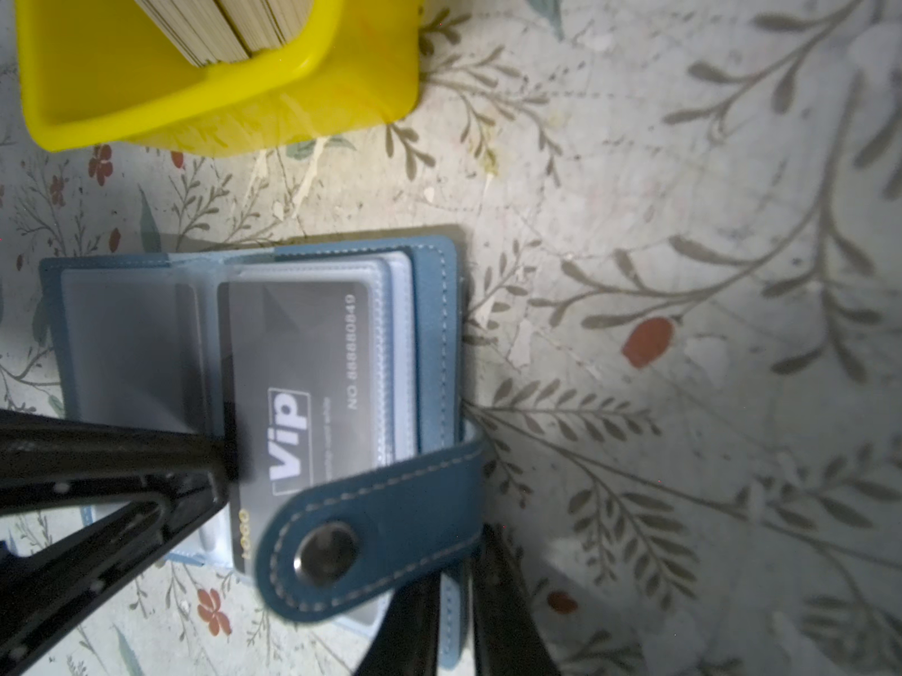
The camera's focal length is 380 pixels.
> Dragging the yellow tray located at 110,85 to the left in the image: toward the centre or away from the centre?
Away from the centre.
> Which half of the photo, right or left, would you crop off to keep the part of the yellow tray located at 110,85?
Right.
